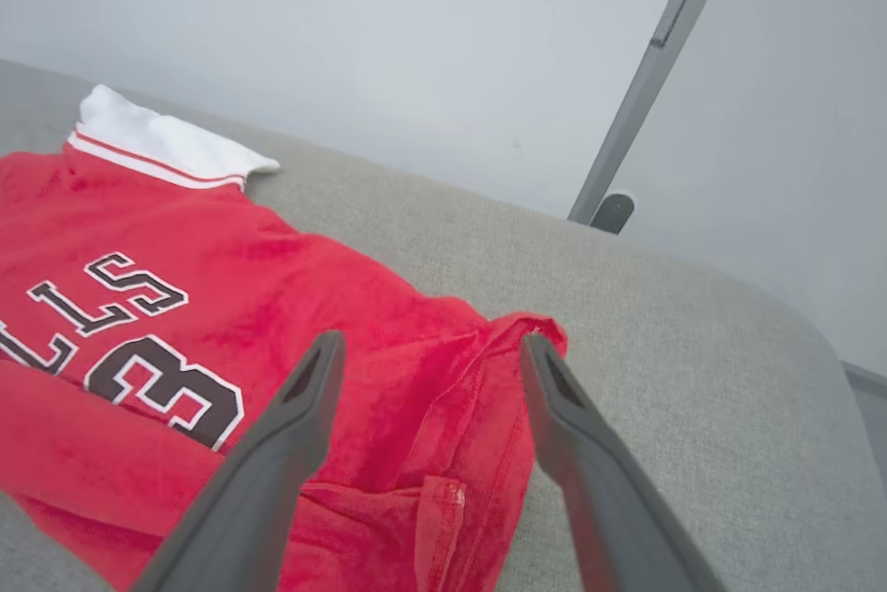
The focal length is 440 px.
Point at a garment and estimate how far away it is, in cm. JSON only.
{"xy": [93, 303], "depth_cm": 25.6}
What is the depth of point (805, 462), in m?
0.284
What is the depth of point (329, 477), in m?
0.203
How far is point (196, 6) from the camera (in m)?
0.528
